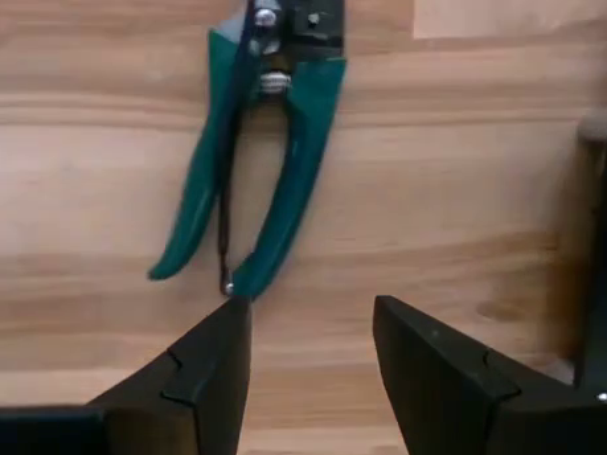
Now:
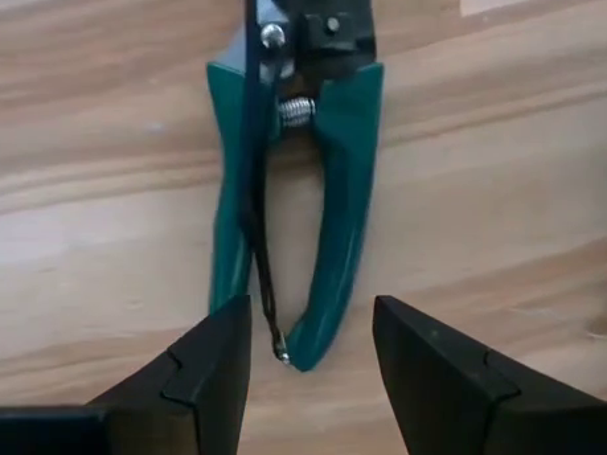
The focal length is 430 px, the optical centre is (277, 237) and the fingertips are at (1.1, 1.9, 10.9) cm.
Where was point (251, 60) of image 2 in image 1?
[246, 34]
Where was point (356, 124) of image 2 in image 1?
[319, 104]
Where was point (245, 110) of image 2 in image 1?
[233, 74]
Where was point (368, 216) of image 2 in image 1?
[315, 185]
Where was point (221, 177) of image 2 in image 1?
[201, 129]
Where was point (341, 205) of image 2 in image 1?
[296, 171]
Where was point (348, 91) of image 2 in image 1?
[317, 75]
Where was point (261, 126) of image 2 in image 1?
[242, 90]
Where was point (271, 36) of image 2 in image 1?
[265, 18]
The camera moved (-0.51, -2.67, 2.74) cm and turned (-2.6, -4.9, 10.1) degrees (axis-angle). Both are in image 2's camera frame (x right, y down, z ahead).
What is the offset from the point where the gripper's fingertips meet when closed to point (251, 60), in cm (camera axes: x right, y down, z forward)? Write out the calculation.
Same point in image 1: (246, 34)
Lens distortion: small
Without the rotation = (246, 34) rotated by (2.6, 4.9, -10.1) degrees = (245, 17)
Disparity in y = 17 - 60 = -43 px
Pixels from centre = 17 - 237 = -220 px
Depth = (focal length × move down - pixels from centre × move ahead) / disparity = (430 × (-2.67) - (-220) × 2.74) / (-43) = (-1148.1 - (-602.8)) / (-43) = -545.3 / (-43) = 12.7 cm
Right of the camera = (x - centre x) × depth / focal length = (251 - 277) × 12.7 / 430 = -0.8 cm
Down from the camera = (y - centre y) × depth / focal length = (60 - 237) × 12.7 / 430 = -5.2 cm
From the fingertips = (right, down, depth) - fingertips = (-0.8, -5.2, 12.7) - (1.1, 1.9, 10.9) = (-1.9, -7.1, 1.8) cm
If I closed now, would that point be between the fingertips? no
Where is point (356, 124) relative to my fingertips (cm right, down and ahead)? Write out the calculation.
Same point in image 1: (319, 104)
Lens distortion: small
Without the rotation = (319, 104) rotated by (2.6, 4.9, -10.1) degrees = (331, 72)
Disparity in y = 72 - 124 = -52 px
Pixels from centre = 72 - 237 = -165 px
Depth = (focal length × move down - pixels from centre × move ahead) / disparity = (430 × (-2.67) - (-165) × 2.74) / (-52) = (-1148.1 - (-452.1)) / (-52) = -696 / (-52) = 13.4 cm
Right of the camera = (x - centre x) × depth / focal length = (356 - 277) × 13.4 / 430 = 2.5 cm
Down from the camera = (y - centre y) × depth / focal length = (124 - 237) × 13.4 / 430 = -3.5 cm
From the fingertips = (right, down, depth) - fingertips = (2.5, -3.5, 13.4) - (1.1, 1.9, 10.9) = (1.4, -5.4, 2.5) cm
If I closed now, would that point be between the fingertips? no
